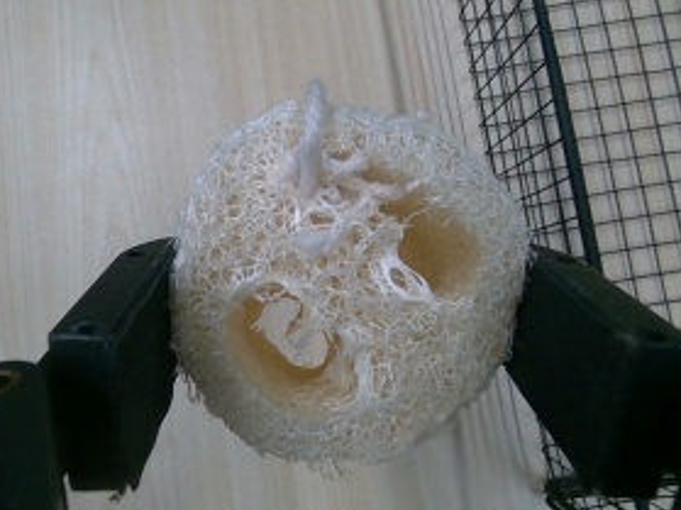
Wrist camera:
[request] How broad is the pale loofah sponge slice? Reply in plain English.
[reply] About 5.7 cm.
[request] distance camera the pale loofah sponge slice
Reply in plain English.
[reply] Approximately 8.1 cm.
